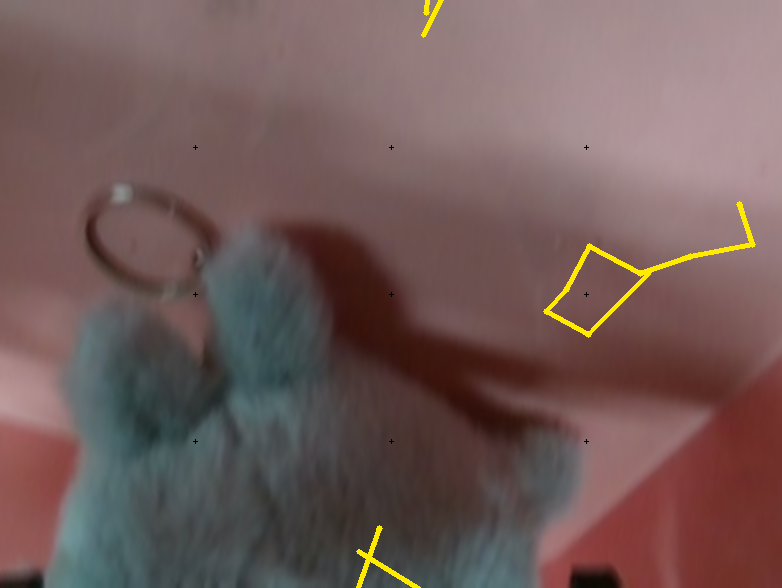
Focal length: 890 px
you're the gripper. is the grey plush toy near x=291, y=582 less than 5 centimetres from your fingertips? yes
